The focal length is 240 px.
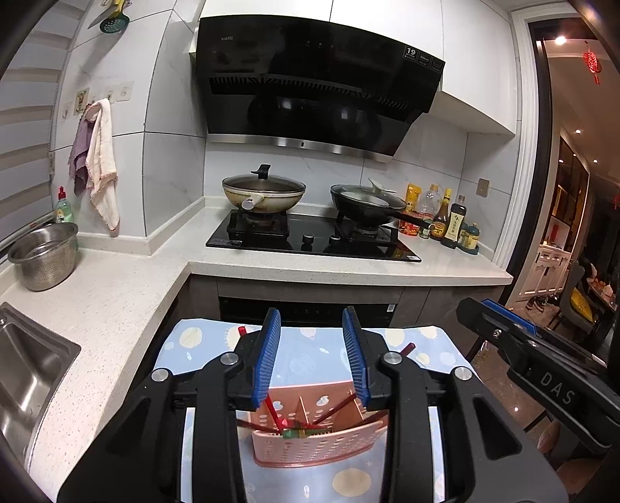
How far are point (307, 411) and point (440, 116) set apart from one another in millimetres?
1389

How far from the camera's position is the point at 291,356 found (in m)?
0.432

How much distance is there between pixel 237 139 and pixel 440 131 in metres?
1.093

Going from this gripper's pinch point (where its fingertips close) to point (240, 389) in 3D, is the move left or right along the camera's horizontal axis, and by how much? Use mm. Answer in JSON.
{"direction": "left", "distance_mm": 23}

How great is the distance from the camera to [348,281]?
68.8 centimetres

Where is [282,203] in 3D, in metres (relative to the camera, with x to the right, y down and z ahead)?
(-0.095, -0.163, 0.803)

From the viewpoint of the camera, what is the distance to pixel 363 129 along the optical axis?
0.932 meters

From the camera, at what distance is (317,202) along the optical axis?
118.4 centimetres

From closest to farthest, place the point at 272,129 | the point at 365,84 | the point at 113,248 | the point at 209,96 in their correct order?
the point at 113,248 < the point at 365,84 < the point at 209,96 < the point at 272,129

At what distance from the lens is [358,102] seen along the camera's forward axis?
80.4 cm

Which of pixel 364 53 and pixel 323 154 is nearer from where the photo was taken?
pixel 364 53

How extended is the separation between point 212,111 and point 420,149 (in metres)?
1.057

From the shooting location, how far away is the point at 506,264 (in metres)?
0.865

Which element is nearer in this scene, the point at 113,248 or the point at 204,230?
the point at 113,248

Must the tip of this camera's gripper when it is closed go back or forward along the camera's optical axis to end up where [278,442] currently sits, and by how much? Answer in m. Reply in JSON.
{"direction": "forward", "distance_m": 0.050}

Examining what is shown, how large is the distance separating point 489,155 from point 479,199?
260mm

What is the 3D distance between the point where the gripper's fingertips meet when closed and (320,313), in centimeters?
63.7

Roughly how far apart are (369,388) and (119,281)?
0.621 meters

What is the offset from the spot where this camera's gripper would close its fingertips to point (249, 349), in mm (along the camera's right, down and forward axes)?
(-24, 5, -43)

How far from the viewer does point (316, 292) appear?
70.1 centimetres

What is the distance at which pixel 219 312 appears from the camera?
69.8cm

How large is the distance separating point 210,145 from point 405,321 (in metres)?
1.157

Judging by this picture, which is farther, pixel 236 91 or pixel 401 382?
pixel 236 91

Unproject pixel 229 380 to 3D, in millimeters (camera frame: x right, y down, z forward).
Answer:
(-28, 45, 70)

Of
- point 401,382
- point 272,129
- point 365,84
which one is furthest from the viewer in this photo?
point 272,129

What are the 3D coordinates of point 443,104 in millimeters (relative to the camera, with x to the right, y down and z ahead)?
(586, -647, 782)

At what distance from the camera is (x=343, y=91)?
72.9 cm
